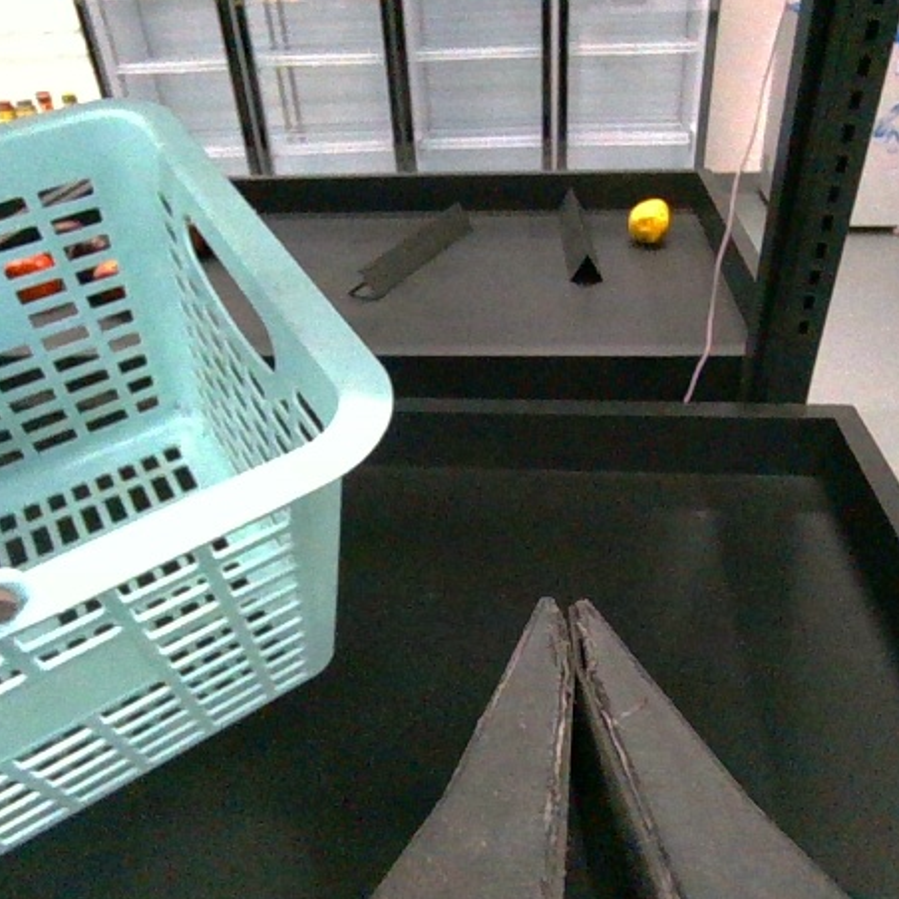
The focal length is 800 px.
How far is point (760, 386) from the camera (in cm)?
79.8
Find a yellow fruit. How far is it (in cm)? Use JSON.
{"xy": [651, 221], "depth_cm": 129.7}
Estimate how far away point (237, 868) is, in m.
0.47
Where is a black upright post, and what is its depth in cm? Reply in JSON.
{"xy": [828, 162], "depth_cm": 65.0}
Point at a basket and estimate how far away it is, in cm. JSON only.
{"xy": [162, 460], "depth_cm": 47.4}
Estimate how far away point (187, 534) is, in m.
0.21
